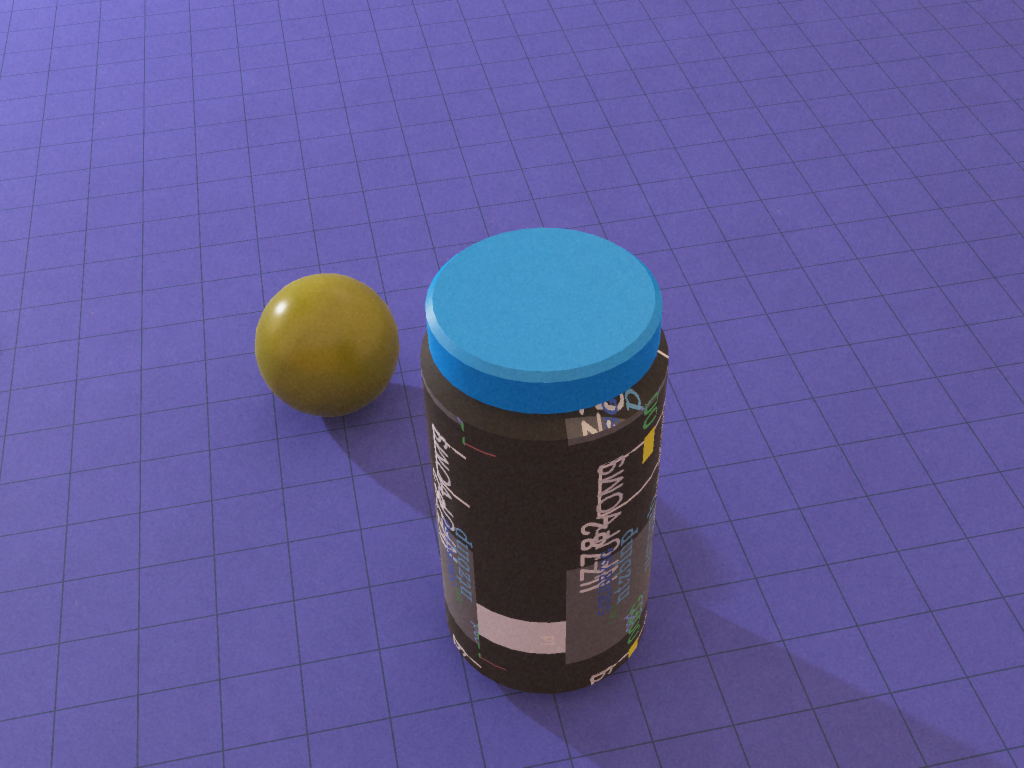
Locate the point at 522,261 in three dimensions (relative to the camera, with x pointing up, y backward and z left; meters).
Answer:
(0.034, -0.338, -0.003)

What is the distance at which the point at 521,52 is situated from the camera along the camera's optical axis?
0.71 metres

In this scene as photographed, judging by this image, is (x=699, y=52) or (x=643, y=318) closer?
(x=643, y=318)

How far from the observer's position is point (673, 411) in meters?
0.50

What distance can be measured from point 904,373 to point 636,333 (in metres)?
0.23

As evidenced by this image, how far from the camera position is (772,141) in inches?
25.08

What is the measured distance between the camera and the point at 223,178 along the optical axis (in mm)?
625

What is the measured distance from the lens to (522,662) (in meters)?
0.39

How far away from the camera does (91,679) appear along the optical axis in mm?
414

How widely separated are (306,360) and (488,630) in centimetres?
13.5

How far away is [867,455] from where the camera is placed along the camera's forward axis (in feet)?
1.57

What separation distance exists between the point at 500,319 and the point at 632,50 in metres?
0.43

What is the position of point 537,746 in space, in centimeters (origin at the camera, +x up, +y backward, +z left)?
(-11.5, -39.3, -0.8)

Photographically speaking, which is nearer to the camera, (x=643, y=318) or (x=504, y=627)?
(x=643, y=318)

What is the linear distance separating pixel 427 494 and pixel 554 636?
109 mm

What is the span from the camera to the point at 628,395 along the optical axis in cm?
32.3

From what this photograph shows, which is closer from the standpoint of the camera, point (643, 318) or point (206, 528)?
point (643, 318)
